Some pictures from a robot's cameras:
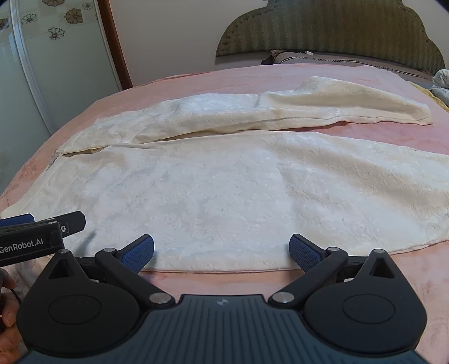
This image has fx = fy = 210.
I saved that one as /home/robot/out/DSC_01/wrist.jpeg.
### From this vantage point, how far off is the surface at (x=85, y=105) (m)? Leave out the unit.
1.097

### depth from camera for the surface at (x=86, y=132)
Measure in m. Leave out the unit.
0.416

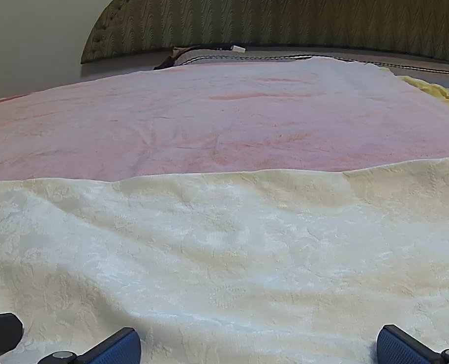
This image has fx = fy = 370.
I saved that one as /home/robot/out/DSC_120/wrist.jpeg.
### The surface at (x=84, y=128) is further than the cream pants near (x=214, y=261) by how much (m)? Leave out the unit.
0.237

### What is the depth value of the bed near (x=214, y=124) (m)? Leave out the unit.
0.393

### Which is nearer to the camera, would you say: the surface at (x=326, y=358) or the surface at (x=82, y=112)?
surface at (x=326, y=358)

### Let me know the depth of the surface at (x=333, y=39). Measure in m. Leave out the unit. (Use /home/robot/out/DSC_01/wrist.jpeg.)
1.032

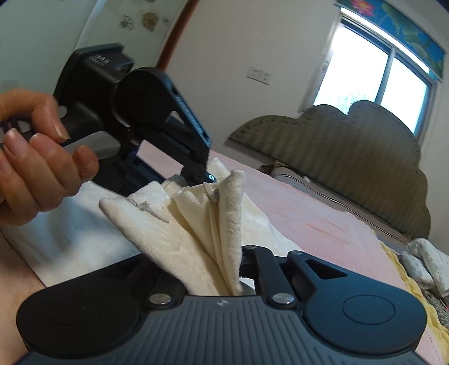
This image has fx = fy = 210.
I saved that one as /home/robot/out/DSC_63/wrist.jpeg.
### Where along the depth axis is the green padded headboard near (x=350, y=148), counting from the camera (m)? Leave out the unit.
1.341

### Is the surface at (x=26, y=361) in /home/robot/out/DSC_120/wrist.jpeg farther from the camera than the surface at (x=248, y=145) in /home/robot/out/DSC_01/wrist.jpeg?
Nope

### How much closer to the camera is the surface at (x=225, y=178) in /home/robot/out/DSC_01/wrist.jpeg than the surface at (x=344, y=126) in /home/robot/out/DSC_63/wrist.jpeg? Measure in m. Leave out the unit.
1.055

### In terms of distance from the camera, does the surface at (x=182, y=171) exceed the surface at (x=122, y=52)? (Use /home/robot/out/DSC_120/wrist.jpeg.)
Nope

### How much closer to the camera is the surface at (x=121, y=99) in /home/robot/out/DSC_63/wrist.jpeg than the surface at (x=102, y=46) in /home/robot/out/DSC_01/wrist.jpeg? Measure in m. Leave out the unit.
1.022

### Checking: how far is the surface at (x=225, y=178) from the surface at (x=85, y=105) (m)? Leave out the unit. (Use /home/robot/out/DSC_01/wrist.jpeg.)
1.351

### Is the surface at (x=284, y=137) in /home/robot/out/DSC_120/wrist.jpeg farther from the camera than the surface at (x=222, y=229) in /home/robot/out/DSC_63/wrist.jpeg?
Yep

